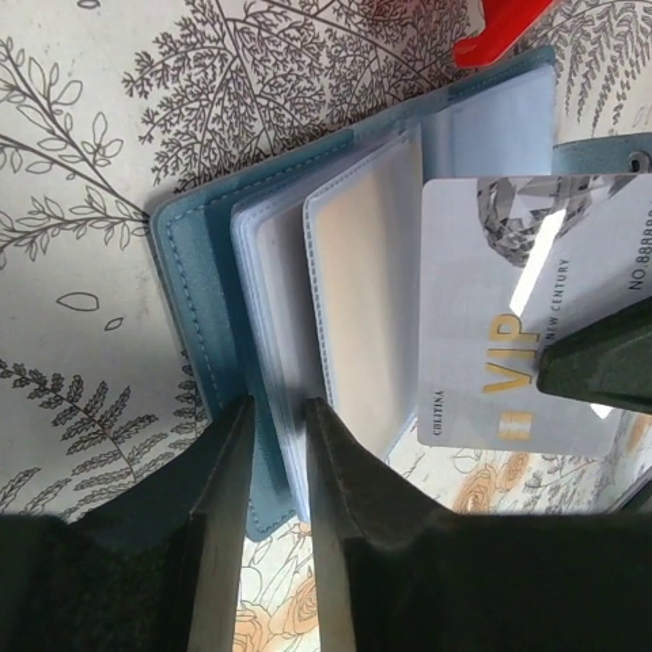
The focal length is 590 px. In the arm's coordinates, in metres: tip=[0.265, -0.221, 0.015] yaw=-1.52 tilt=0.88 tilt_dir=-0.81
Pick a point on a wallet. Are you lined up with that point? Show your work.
Wallet: pixel (287, 243)
Going straight down, the gripper lands at: (279, 405)
Error right in the image ≈ -0.002 m
Error up in the image ≈ 0.042 m
Image right, in the arm's axes = (cos(yaw), sin(yaw)) = (cos(-1.52), sin(-1.52)) = (0.051, -0.999)
Image up, in the arm's axes = (-sin(yaw), cos(yaw)) = (0.999, 0.051)
Move = error right · image right + error up · image up = -0.002 · (0.051, -0.999) + 0.042 · (0.999, 0.051) = (0.042, 0.004) m
Target = tip + move = (0.265, -0.221) + (0.042, 0.004) = (0.307, -0.217) m
Distance to move = √(0.042² + 0.004²) = 0.042 m
Lined up (within 0.02 m)? 0.042 ≥ 0.02, so no
